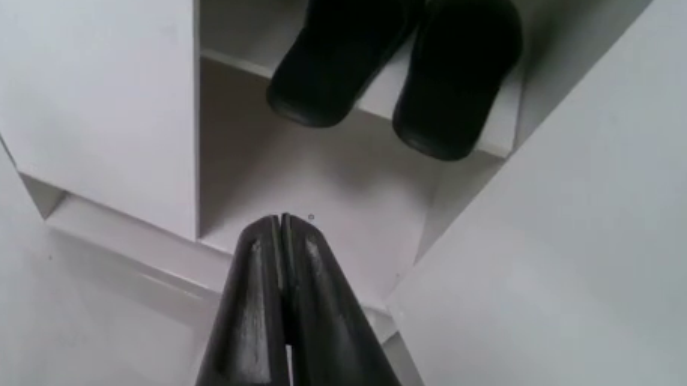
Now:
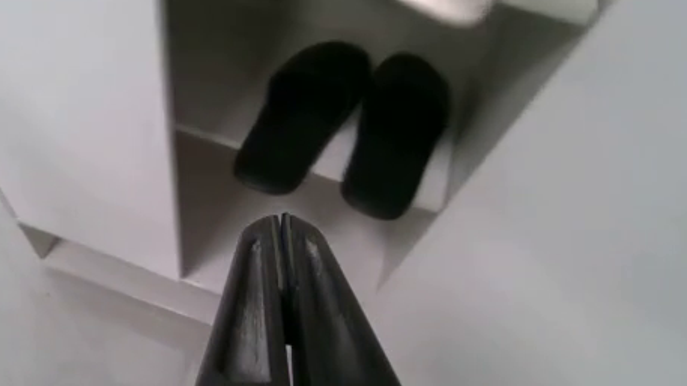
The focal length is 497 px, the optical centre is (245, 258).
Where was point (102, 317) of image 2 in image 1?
[109, 285]
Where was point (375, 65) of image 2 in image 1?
out of view
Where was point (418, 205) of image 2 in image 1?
[484, 147]
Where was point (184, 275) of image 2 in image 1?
[201, 235]
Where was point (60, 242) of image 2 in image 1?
[67, 198]
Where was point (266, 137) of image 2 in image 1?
[305, 63]
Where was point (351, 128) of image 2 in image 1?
[403, 59]
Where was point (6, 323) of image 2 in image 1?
[4, 288]
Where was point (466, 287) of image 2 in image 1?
[552, 236]
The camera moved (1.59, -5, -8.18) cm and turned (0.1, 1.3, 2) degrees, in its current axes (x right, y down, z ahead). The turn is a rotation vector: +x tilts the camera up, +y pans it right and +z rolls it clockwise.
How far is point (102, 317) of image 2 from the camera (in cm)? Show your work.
In image 1: (109, 285)
Lens distortion: small
Without the rotation = (109, 285) rotated by (-0.1, -1.3, -2) degrees = (98, 291)
Shift in y = 291 - 317 = -26 px
Pixels from centre = 291 - 258 = 33 px
Depth = (focal length * move down - pixels from centre * move ahead) / shift = (497 * (-5) - 33 * (-8.18)) / (-26) = (-2485 - (-269.94)) / (-26) = -2215.06 / (-26) = 85.2 cm
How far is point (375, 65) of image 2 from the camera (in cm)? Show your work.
In image 1: out of view, so can't triangulate
Estimated depth ~ 65.7 cm
